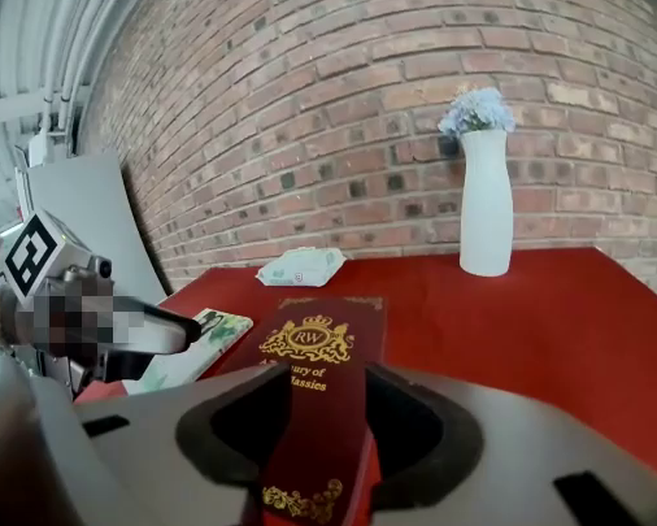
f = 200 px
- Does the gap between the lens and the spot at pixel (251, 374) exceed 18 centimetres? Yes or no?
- no
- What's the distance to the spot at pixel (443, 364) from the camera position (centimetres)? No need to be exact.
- In camera coordinates, the spot at pixel (443, 364) has a depth of 18 centimetres.
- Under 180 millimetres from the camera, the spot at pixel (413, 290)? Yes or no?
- no
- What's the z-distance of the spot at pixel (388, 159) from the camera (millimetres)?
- The distance from the camera to the spot at pixel (388, 159) is 379 millimetres.
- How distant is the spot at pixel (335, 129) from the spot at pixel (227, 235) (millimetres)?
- Measured in 3D, the distance from the spot at pixel (227, 235) to the spot at pixel (335, 129) is 487 millimetres.
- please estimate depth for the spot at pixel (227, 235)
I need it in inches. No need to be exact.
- The spot at pixel (227, 235) lies at roughly 25 inches from the camera.
